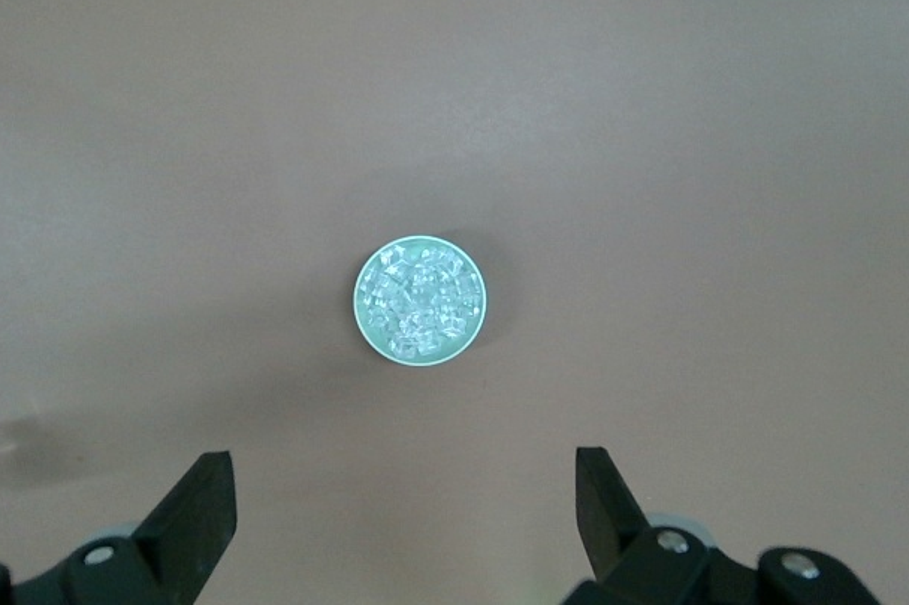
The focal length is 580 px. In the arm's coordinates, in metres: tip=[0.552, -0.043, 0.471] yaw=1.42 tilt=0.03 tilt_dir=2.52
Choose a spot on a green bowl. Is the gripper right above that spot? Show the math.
Green bowl: at (419, 287)
Where the gripper would land: (424, 268)
Gap right in the picture ≈ -0.005 m
Gap up in the picture ≈ -0.019 m
Picture right, in the arm's axes = (cos(yaw), sin(yaw)) = (cos(1.42), sin(1.42)) = (0.150, 0.989)
Picture up, in the arm's axes = (-sin(yaw), cos(yaw)) = (-0.989, 0.150)
Move = gap right · picture right + gap up · picture up = -0.005 · (0.150, 0.989) + (-0.019) · (-0.989, 0.150) = (0.018, -0.008) m
Goal = tip + move = (0.552, -0.043) + (0.018, -0.008) = (0.570, -0.051) m
Distance to move = √(0.018² + (-0.008)²) = 0.01970 m
Lined up (within 0.02 m)? 0.01970 < 0.02, so yes
